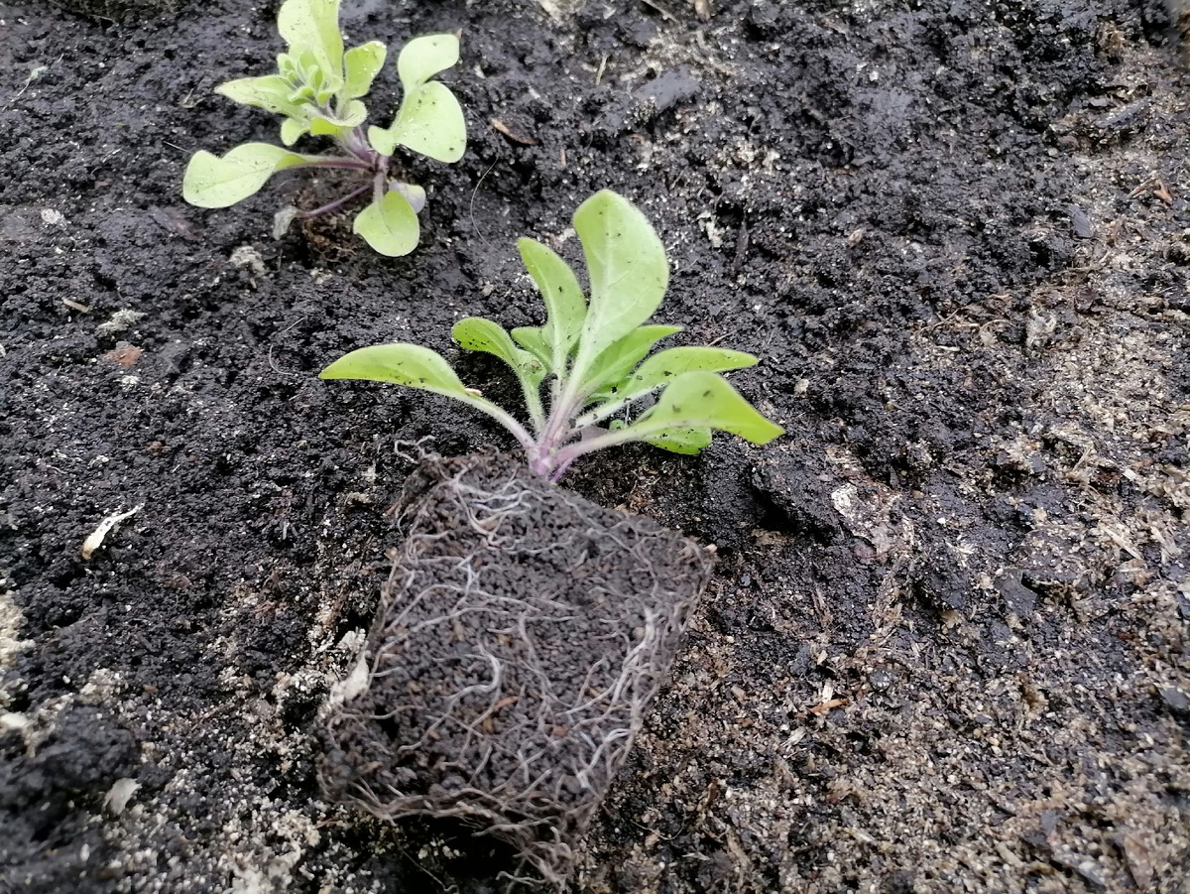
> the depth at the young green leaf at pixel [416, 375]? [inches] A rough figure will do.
The depth is 7in.
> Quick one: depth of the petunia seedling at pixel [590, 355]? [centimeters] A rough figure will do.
Around 19cm.
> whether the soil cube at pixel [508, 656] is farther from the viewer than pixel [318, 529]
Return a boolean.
False
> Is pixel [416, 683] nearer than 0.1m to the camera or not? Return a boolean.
False
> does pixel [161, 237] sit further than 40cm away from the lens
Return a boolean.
False
